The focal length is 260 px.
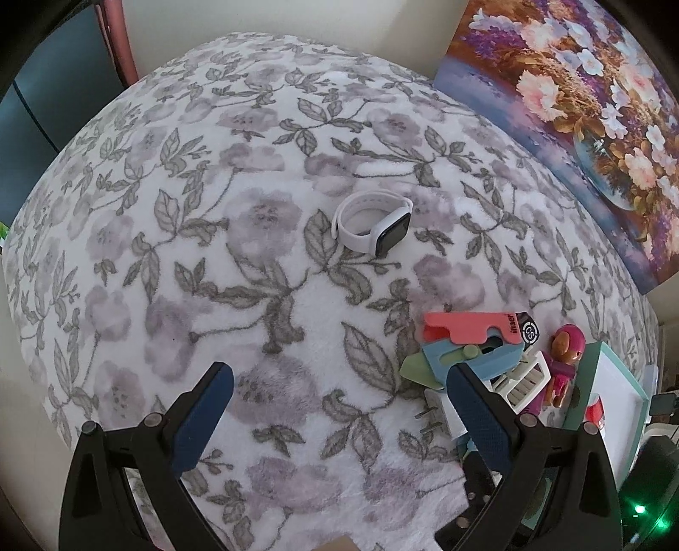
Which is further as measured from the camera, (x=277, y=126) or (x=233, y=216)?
(x=277, y=126)

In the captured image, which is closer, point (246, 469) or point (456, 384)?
point (456, 384)

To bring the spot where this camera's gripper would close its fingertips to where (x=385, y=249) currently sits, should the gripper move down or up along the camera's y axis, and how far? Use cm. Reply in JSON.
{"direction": "up", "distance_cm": 6.6}

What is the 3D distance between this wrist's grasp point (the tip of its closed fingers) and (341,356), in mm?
46

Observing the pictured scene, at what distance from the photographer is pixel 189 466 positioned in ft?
0.199

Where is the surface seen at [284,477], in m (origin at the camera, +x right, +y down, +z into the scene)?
(-0.037, 0.130, 0.145)

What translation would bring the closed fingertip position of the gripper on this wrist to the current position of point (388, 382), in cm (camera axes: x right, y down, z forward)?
(3.6, 2.9, 4.2)

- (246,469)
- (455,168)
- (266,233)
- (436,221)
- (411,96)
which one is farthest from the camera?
(411,96)

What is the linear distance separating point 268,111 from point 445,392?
1.059ft

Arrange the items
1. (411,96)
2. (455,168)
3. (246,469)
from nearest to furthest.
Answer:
1. (246,469)
2. (455,168)
3. (411,96)

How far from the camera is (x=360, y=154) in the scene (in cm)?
22.8

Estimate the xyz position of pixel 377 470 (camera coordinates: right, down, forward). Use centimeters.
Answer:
(2.8, 12.8, 15.3)

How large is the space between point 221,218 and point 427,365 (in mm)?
190

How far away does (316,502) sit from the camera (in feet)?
0.461

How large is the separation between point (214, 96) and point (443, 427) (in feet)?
1.458

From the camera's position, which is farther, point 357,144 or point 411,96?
point 411,96

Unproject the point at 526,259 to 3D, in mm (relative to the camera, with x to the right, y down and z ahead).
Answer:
(194, -33, 217)

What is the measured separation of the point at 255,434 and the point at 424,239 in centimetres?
19.9

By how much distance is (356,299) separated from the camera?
188mm

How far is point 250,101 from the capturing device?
245 millimetres

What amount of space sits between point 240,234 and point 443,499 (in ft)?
0.888

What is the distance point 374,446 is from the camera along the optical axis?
158 millimetres

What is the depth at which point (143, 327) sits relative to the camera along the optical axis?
6.35 inches

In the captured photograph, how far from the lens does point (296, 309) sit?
180 millimetres

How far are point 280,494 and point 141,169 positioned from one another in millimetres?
336

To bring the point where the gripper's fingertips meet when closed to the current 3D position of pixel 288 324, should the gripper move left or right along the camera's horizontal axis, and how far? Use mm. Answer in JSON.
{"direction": "left", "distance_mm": 34}

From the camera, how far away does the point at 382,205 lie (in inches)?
8.10
